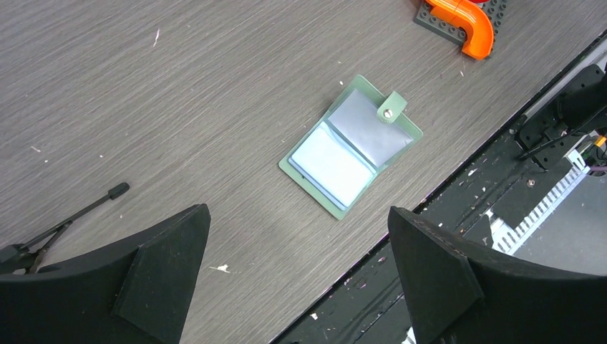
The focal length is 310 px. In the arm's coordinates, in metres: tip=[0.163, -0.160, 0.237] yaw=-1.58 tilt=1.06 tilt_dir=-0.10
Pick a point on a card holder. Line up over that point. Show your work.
Card holder: at (363, 134)
Where the gripper would land: (269, 222)
Offset right in the image ≈ 0.111 m
Offset up in the image ≈ 0.106 m
Image right, in the arm's axes = (cos(yaw), sin(yaw)) = (cos(-1.58), sin(-1.58)) = (-0.009, -1.000)
Image up, in the arm's axes = (-sin(yaw), cos(yaw)) = (1.000, -0.009)
Move = offset right × image right + offset up × image up = 0.111 × (-0.009, -1.000) + 0.106 × (1.000, -0.009) = (0.105, -0.112) m
New position = tip + move = (0.163, -0.160) + (0.105, -0.112) = (0.268, -0.272) m
Length of the move = √(0.105² + (-0.112)²) = 0.154 m
Lined up to begin with (within 0.02 m)? 0.154 ≥ 0.02, so no
